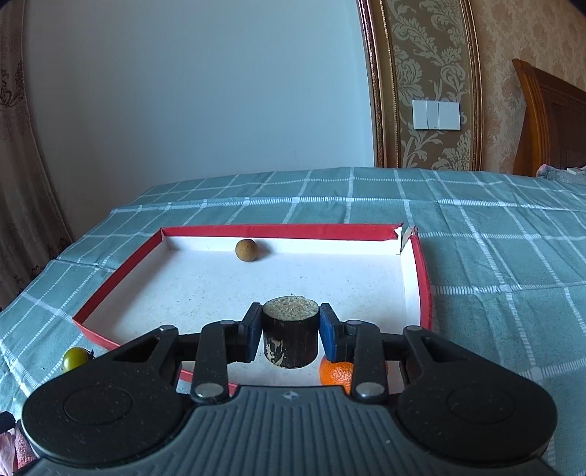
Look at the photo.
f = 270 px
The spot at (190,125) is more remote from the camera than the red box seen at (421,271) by 21.1 in.
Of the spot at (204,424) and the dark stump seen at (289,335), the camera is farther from the dark stump seen at (289,335).
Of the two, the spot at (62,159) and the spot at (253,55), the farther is the spot at (62,159).
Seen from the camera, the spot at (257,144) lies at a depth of 31.0 in.
